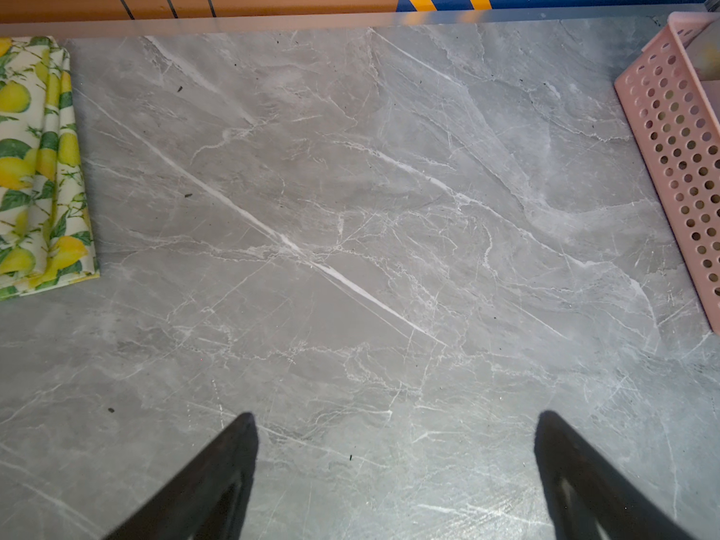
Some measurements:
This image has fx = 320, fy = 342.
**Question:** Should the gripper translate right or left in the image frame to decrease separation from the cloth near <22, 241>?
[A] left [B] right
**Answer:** A

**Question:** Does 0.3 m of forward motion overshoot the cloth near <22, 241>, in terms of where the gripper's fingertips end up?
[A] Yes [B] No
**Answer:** A

